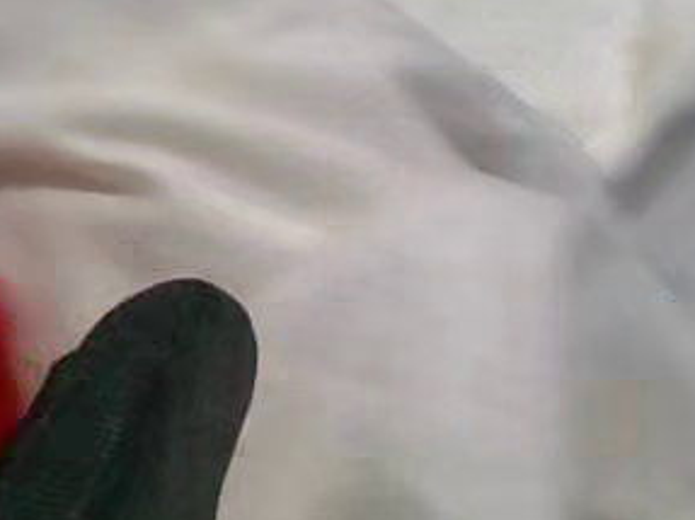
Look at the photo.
Which is nearer to the camera, would you say: the point at 13,322 or the point at 645,22? Answer: The point at 13,322.
depth from camera for the point at 369,393 Answer: 13.3 cm.
Between the point at 502,501 and the point at 141,240, which is further from where the shot was taken? Answer: The point at 141,240.
Figure out whether the point at 349,347 or the point at 202,238 is nearer the camera. Answer: The point at 349,347.
What distance separates the point at 141,240 from the point at 369,393? Answer: 5.5 cm.
